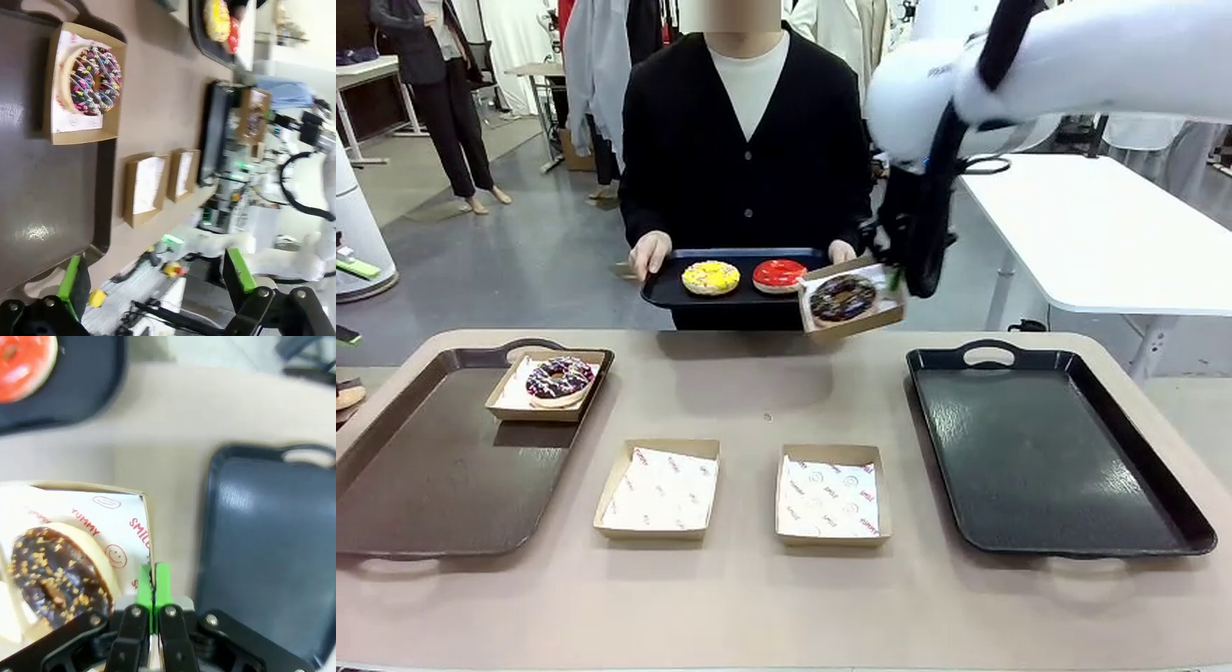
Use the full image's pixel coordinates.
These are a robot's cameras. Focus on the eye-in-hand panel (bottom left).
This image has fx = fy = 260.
Depth check: which is nearer the camera, pixel [218, 513] or the chocolate donut seen at [57, 579]?
[A] pixel [218, 513] [B] the chocolate donut seen at [57, 579]
B
Depth of pixel [97, 342] from the viewer?
[A] 19.3 centimetres [B] 30.7 centimetres [C] 48.7 centimetres [D] 12.1 centimetres
B
Hey, which is nearer the camera, pixel [148, 628] or the cardboard box seen at [62, 484]?
[A] pixel [148, 628] [B] the cardboard box seen at [62, 484]
A
